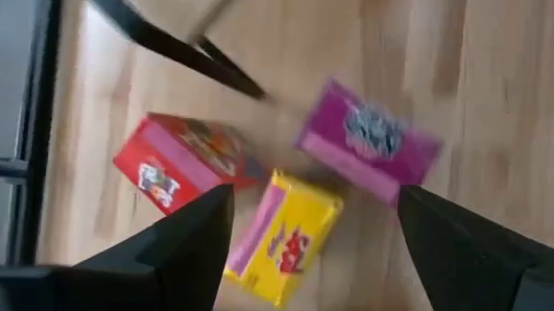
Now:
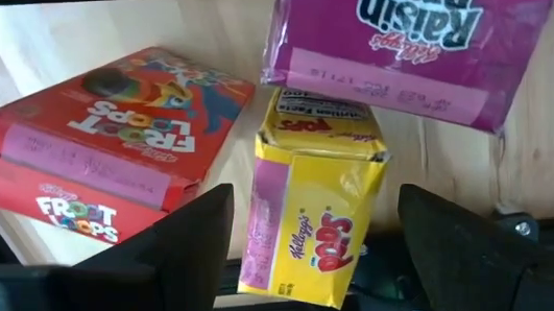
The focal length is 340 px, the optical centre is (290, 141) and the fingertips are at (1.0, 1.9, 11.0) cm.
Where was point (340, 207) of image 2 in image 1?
[306, 227]
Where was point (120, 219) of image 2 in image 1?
[178, 192]
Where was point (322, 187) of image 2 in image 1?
[300, 211]
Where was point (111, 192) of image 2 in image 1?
[184, 175]
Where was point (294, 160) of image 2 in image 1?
[290, 189]
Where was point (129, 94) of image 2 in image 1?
[208, 137]
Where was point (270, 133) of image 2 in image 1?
[282, 170]
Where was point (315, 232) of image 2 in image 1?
[286, 240]
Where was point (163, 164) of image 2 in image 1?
[217, 173]
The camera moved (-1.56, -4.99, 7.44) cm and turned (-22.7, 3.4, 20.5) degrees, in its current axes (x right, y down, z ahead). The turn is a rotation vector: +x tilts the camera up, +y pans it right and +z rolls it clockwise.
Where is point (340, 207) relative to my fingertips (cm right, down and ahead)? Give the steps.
In image 1: (306, 227)
Lens distortion: small
With the camera's turn undone = (306, 227) rotated by (22.7, -3.4, -20.5) degrees = (291, 86)
Shift in y = 86 - 207 = -121 px
Pixels from centre = 86 - 141 = -55 px
Depth = (focal length · move down - pixels from centre · move ahead) / shift = (340 · (-4.99) - (-55) · 7.44) / (-121) = (-1696.6 - (-409.2)) / (-121) = -1287.4 / (-121) = 10.6 cm
Right of the camera = (x - centre x) · depth / focal length = (340 - 290) · 10.6 / 340 = 1.6 cm
Down from the camera = (y - centre y) · depth / focal length = (207 - 141) · 10.6 / 340 = 2.1 cm
From the fingertips = (right, down, depth) - fingertips = (1.6, 2.1, 10.6) - (1.0, 1.9, 11.0) = (0.6, 0.2, -0.4) cm
Between the fingers? yes
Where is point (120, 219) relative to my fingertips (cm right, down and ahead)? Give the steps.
In image 1: (178, 192)
Lens distortion: small
With the camera's turn undone = (178, 192) rotated by (22.7, -3.4, -20.5) degrees = (157, 99)
Shift in y = 99 - 219 = -120 px
Pixels from centre = 99 - 141 = -42 px
Depth = (focal length · move down - pixels from centre · move ahead) / shift = (340 · (-4.99) - (-42) · 7.44) / (-120) = (-1696.6 - (-312.48)) / (-120) = -1384.12 / (-120) = 11.5 cm
Right of the camera = (x - centre x) · depth / focal length = (120 - 290) · 11.5 / 340 = -5.8 cm
Down from the camera = (y - centre y) · depth / focal length = (219 - 141) · 11.5 / 340 = 2.6 cm
From the fingertips = (right, down, depth) - fingertips = (-5.8, 2.6, 11.5) - (1.0, 1.9, 11.0) = (-6.8, 0.7, 0.5) cm
Between the fingers? no
